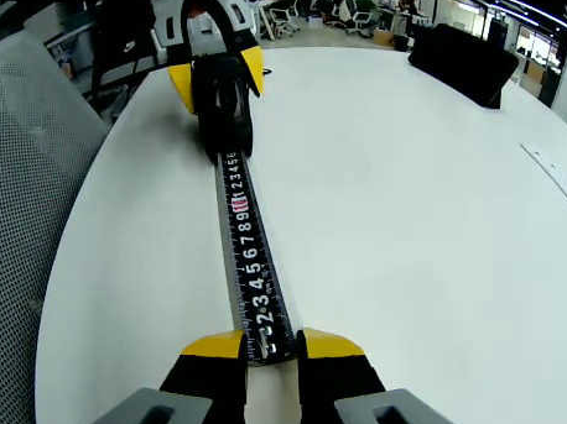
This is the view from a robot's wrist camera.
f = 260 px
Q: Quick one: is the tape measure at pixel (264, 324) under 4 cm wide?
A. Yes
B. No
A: A.
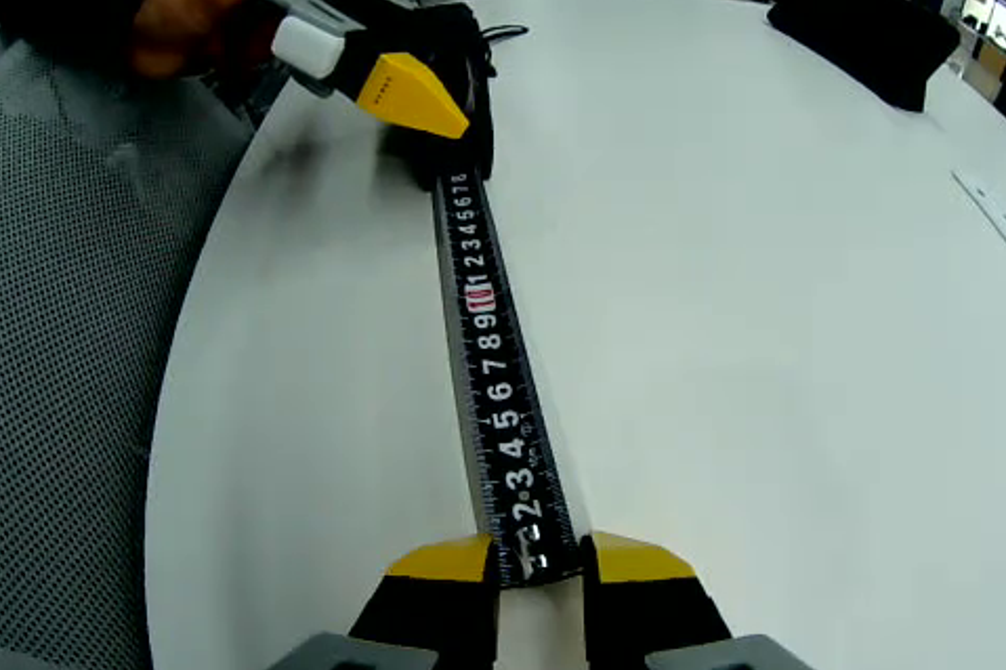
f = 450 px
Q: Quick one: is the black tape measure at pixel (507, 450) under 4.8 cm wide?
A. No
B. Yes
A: B.
